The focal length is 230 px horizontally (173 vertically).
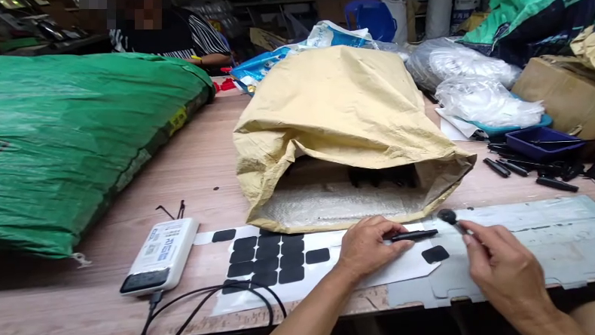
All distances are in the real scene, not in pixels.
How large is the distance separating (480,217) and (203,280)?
489 millimetres

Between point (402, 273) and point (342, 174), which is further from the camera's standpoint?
point (342, 174)

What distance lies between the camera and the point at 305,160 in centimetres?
59.2

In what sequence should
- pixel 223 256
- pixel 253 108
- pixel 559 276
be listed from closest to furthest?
1. pixel 559 276
2. pixel 223 256
3. pixel 253 108

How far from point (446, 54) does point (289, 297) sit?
888 mm

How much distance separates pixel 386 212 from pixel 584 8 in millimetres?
829

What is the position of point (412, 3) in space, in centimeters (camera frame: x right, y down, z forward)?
(150.2, -294.6, 277.0)

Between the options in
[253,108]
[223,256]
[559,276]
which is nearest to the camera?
[559,276]

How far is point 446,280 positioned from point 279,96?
0.539m

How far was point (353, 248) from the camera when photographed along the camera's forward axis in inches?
13.55

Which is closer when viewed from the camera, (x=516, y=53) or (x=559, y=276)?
(x=559, y=276)

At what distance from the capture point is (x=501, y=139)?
18.81 inches

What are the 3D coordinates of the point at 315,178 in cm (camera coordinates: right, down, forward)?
(4.3, 3.2, 54.8)

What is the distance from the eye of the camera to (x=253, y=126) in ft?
1.646

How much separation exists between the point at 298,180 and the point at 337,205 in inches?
5.05

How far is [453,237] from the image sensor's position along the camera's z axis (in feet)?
1.123

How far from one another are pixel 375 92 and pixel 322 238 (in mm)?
402

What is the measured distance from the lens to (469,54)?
59.4 cm

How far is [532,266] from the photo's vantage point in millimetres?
203

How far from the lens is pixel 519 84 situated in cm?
53.2

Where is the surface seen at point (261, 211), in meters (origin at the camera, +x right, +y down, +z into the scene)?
(-0.064, 0.114, 0.500)

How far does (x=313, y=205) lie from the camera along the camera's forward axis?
1.598 feet
